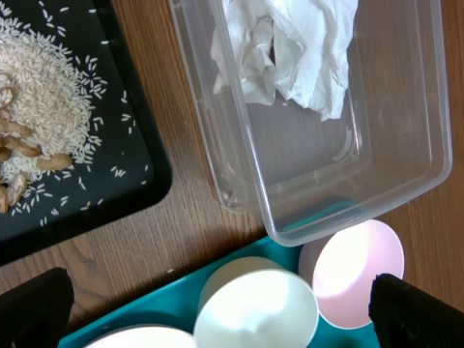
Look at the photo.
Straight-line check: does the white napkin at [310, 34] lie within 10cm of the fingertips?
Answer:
No
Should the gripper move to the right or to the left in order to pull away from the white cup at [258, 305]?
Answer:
left
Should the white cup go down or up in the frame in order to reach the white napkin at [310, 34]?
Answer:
up
